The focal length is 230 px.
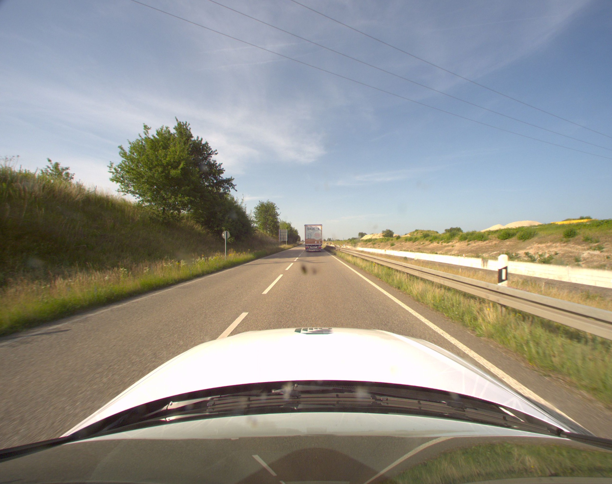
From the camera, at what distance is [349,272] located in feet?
37.5

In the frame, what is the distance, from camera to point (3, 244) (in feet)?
25.6

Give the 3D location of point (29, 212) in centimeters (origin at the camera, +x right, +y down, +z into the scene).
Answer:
(-1260, -123, 1027)

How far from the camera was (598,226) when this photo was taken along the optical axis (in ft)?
134

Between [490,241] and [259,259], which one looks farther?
[490,241]

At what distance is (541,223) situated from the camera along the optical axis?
5493 cm

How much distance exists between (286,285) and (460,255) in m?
55.5

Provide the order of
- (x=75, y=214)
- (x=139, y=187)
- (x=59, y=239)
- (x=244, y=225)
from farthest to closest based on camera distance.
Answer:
(x=244, y=225) → (x=139, y=187) → (x=75, y=214) → (x=59, y=239)

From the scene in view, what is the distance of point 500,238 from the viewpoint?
58.5m

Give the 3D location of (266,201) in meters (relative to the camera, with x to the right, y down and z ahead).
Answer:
(-13.82, -12.09, 72.06)

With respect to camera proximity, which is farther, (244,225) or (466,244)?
(466,244)

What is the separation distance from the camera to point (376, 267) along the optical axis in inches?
414

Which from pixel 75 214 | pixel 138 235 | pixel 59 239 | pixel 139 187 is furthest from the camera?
pixel 139 187

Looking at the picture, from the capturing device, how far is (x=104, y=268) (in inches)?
394

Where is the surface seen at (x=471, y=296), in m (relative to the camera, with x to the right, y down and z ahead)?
(3.58, 1.22, 5.07)

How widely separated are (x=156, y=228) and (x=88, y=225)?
5514 millimetres

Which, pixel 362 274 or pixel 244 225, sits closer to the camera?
pixel 362 274

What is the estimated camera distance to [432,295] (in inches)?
218

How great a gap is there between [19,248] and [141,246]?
5.49 m

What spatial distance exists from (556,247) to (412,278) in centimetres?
5407

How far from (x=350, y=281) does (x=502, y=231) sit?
238 feet

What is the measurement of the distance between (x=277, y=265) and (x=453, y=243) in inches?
2951

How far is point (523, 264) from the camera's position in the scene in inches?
1328
